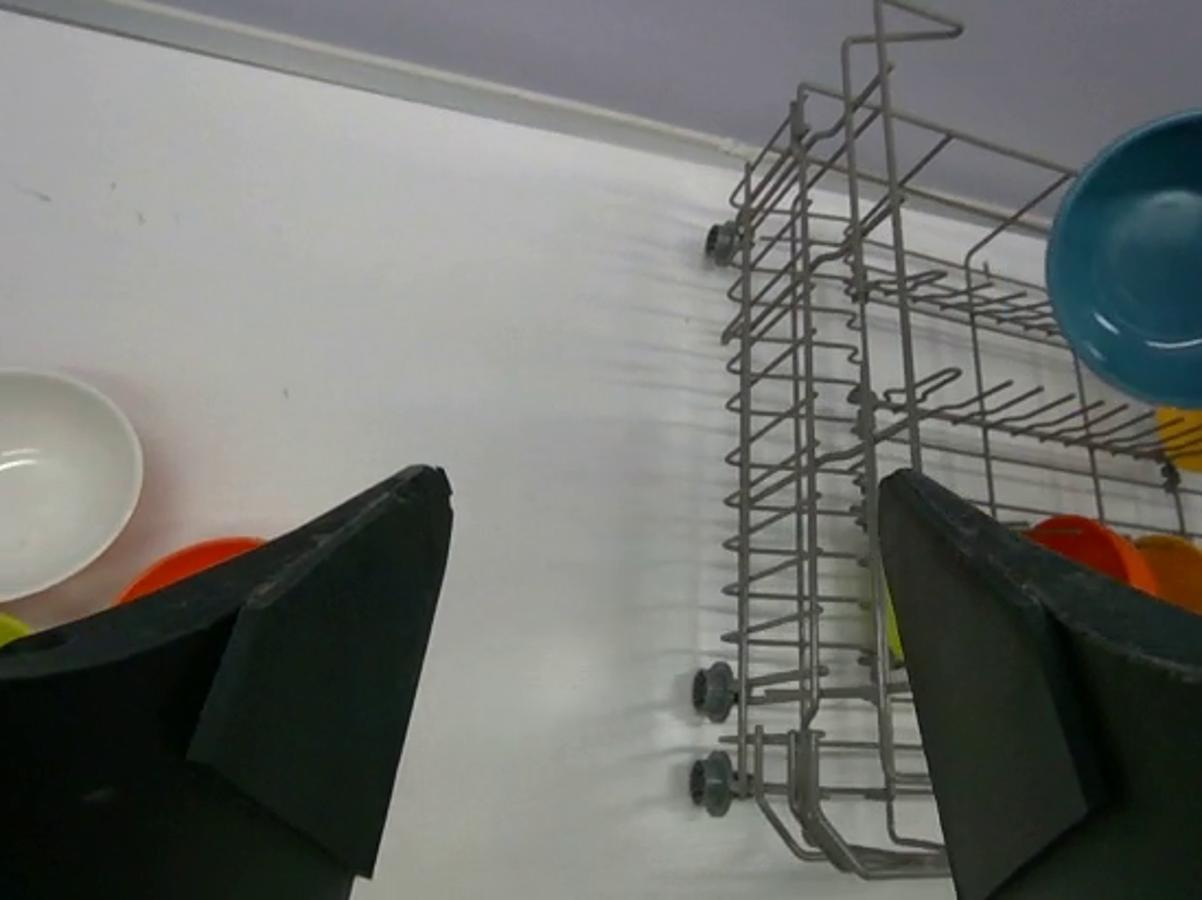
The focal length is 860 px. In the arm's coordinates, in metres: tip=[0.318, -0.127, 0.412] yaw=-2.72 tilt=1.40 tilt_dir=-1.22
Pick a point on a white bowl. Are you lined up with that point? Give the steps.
White bowl: pixel (68, 460)
Spot straight below the gripper: (417, 733)
Offset right in the picture ≈ -0.201 m
Offset up in the picture ≈ 0.124 m
Picture right, in the arm's axes = (cos(yaw), sin(yaw)) = (cos(-2.72), sin(-2.72)) = (-0.912, -0.409)
Picture up, in the arm's axes = (-sin(yaw), cos(yaw)) = (0.409, -0.912)
Move = offset right × picture right + offset up × picture up = -0.201 × (-0.912, -0.409) + 0.124 × (0.409, -0.912) = (0.234, -0.031) m
New position = tip + move = (0.318, -0.127) + (0.234, -0.031) = (0.552, -0.158) m
Distance to move = √(0.234² + (-0.031)²) = 0.236 m
Lined up (within 0.02 m)? 0.236 ≥ 0.02, so no
